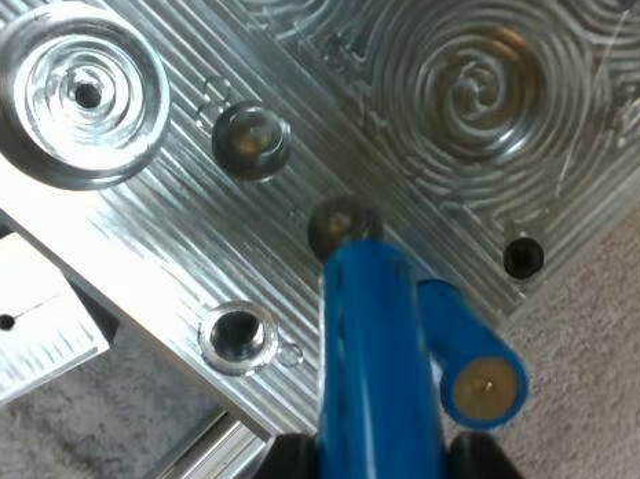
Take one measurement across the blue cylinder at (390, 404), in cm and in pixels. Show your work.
True size ≈ 1.5 cm
Edges: (323, 406), (437, 403)
Size in pixels = √((437 − 323)² + (406 − 403)²) = 114 px
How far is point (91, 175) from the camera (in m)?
0.188
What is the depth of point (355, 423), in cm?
10.0
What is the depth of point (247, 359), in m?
0.203
